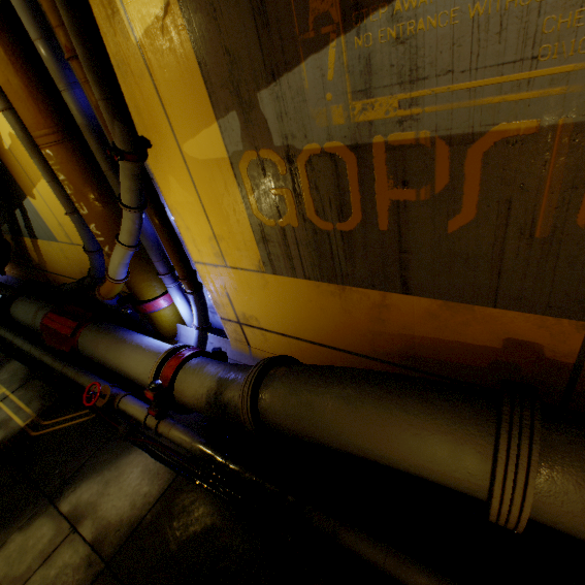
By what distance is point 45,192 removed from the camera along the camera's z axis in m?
5.95

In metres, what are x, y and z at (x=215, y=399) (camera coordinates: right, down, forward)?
(-0.95, 1.32, 4.08)

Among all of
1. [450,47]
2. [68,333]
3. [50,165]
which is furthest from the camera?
[68,333]

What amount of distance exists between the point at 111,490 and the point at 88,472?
1.94 feet

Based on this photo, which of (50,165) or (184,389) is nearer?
(184,389)

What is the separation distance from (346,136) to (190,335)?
485cm

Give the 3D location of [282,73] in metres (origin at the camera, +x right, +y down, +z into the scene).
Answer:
(-0.08, -1.67, 2.49)

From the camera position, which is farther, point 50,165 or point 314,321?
point 50,165

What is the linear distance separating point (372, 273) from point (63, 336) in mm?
6333

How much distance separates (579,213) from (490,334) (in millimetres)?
1223

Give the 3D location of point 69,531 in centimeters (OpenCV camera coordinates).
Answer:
(-269, 289, 406)

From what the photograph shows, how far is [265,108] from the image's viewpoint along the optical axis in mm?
2734

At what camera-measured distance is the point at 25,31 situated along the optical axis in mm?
3903

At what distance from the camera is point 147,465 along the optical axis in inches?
178

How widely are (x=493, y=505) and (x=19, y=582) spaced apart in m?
4.98

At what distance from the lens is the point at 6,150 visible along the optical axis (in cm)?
575

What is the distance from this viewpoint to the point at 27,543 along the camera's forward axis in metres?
4.06

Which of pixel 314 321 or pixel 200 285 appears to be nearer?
pixel 314 321

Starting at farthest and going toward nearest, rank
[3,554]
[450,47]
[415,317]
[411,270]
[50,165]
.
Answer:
[50,165], [3,554], [415,317], [411,270], [450,47]

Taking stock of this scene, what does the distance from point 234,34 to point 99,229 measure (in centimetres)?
383

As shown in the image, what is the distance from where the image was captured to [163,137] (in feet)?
11.7

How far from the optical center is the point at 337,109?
244cm

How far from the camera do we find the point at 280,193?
10.5ft
